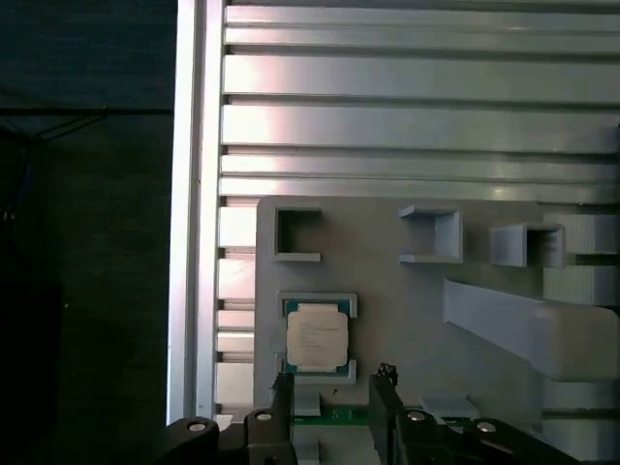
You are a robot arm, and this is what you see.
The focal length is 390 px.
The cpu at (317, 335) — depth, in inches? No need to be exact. 11
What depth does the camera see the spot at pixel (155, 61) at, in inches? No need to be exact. 46
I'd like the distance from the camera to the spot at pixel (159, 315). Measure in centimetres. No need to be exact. 112
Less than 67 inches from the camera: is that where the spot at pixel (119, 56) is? Yes
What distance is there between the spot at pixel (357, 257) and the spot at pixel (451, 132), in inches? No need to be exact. 5
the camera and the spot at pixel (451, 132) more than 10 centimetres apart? Yes
